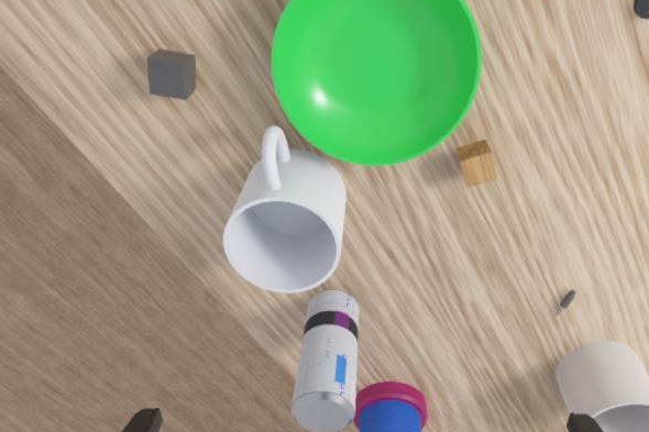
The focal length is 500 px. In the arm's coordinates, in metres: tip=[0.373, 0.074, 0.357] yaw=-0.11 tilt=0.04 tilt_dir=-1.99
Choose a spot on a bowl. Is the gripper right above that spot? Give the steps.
Bowl: at (376, 59)
Where the gripper would land: (372, 57)
Gap right in the image ≈ 0.003 m
Gap up in the image ≈ -0.002 m
Image right, in the arm's axes = (cos(yaw), sin(yaw)) = (cos(-0.11), sin(-0.11)) = (0.994, -0.110)
Image up, in the arm's axes = (-sin(yaw), cos(yaw)) = (0.110, 0.994)
Move = gap right * image right + gap up * image up = 0.003 * (0.994, -0.110) + (-0.002) * (0.110, 0.994) = (0.003, -0.002) m
Goal = tip + move = (0.373, 0.074) + (0.003, -0.002) = (0.376, 0.072) m
Length of the move = sqrt(0.003^2 + (-0.002)^2) = 0.004 m
Lined up (within 0.02 m)? 0.004 < 0.02, so yes
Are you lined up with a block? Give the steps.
Block: at (476, 163)
Where the gripper would land: (372, 57)
Gap right in the image ≈ 0.085 m
Gap up in the image ≈ -0.077 m
Image right, in the arm's axes = (cos(yaw), sin(yaw)) = (cos(-0.11), sin(-0.11)) = (0.994, -0.110)
Image up, in the arm's axes = (-sin(yaw), cos(yaw)) = (0.110, 0.994)
Move = gap right * image right + gap up * image up = 0.085 * (0.994, -0.110) + (-0.077) * (0.110, 0.994) = (0.076, -0.086) m
Goal = tip + move = (0.373, 0.074) + (0.076, -0.086) = (0.449, -0.012) m
Length of the move = sqrt(0.076^2 + (-0.086)^2) = 0.115 m
Lined up (within 0.02 m)? 0.115 >= 0.02, so no
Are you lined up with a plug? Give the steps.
Plug: at (565, 301)
Where the gripper would land: (372, 57)
Gap right in the image ≈ 0.197 m
Gap up in the image ≈ -0.239 m
Image right, in the arm's axes = (cos(yaw), sin(yaw)) = (cos(-0.11), sin(-0.11)) = (0.994, -0.110)
Image up, in the arm's axes = (-sin(yaw), cos(yaw)) = (0.110, 0.994)
Move = gap right * image right + gap up * image up = 0.197 * (0.994, -0.110) + (-0.239) * (0.110, 0.994) = (0.170, -0.259) m
Goal = tip + move = (0.373, 0.074) + (0.170, -0.259) = (0.543, -0.185) m
Length of the move = sqrt(0.170^2 + (-0.259)^2) = 0.310 m
Lined up (within 0.02 m)? 0.310 >= 0.02, so no
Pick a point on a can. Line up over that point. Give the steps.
Can: at (328, 364)
Where the gripper would land: (372, 57)
Gap right in the image ≈ -0.034 m
Gap up in the image ≈ -0.230 m
Image right, in the arm's axes = (cos(yaw), sin(yaw)) = (cos(-0.11), sin(-0.11)) = (0.994, -0.110)
Image up, in the arm's axes = (-sin(yaw), cos(yaw)) = (0.110, 0.994)
Move = gap right * image right + gap up * image up = -0.034 * (0.994, -0.110) + (-0.230) * (0.110, 0.994) = (-0.059, -0.225) m
Goal = tip + move = (0.373, 0.074) + (-0.059, -0.225) = (0.314, -0.151) m
Length of the move = sqrt((-0.059)^2 + (-0.225)^2) = 0.233 m
Already lined up (within 0.02 m)? 0.233 >= 0.02, so no
